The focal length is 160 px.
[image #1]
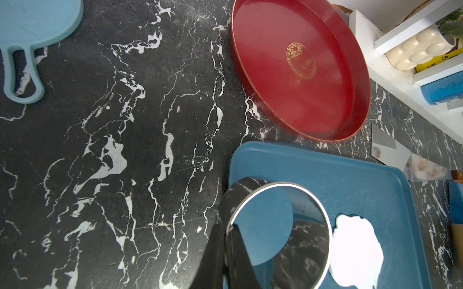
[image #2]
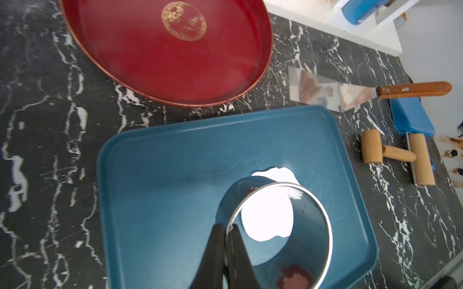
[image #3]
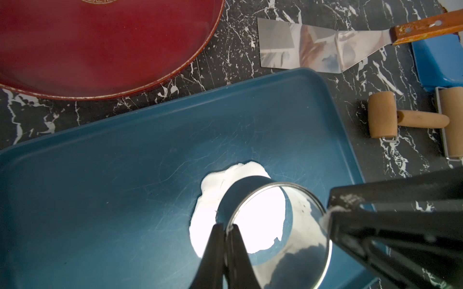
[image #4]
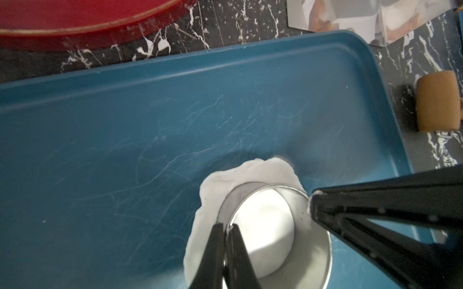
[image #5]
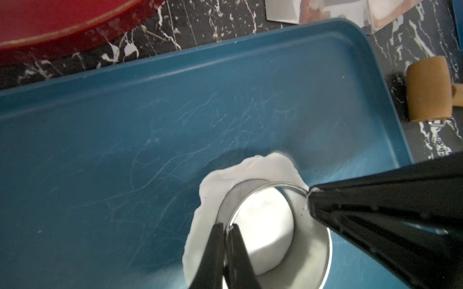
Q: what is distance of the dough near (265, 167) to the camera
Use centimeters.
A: around 12.3 centimeters
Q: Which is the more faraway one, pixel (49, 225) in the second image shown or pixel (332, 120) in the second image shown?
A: pixel (332, 120) in the second image shown
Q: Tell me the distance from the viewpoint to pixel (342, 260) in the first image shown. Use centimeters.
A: around 23.2 centimeters
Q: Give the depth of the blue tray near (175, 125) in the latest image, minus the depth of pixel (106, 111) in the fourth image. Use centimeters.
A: 2.4 centimeters
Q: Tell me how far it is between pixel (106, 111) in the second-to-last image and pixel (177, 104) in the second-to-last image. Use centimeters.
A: around 4.6 centimeters
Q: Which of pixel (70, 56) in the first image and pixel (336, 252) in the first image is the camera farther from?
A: pixel (336, 252) in the first image
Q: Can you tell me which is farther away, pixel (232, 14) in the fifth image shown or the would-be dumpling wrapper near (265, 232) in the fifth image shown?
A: pixel (232, 14) in the fifth image shown
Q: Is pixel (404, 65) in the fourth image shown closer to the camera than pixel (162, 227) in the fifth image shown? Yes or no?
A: no
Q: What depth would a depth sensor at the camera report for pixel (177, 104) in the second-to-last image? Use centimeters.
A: around 12.1 centimeters
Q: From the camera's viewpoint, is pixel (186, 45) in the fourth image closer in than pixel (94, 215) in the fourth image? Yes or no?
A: no
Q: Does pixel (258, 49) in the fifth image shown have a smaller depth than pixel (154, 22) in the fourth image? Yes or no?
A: no
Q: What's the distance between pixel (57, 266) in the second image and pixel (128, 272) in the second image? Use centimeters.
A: around 6.6 centimeters
